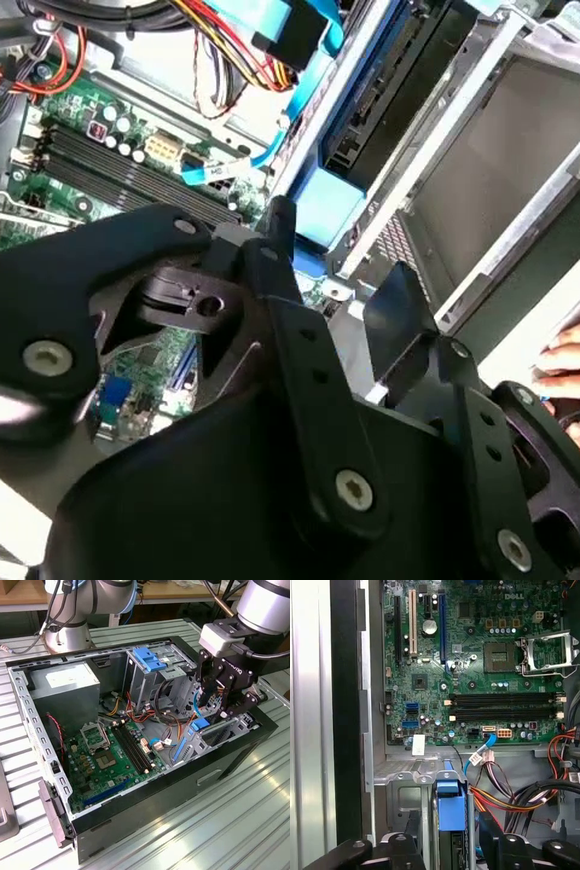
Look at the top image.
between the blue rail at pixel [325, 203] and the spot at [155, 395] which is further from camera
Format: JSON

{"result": "spot at [155, 395]"}

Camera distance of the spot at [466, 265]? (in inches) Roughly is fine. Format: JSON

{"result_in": 9}

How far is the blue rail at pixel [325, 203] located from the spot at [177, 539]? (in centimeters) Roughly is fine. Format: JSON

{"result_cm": 14}

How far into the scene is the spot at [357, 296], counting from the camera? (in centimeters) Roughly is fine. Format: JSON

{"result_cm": 20}

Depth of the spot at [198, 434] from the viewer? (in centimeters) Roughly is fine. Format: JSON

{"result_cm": 7}

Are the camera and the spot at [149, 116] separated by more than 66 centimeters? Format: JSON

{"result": false}

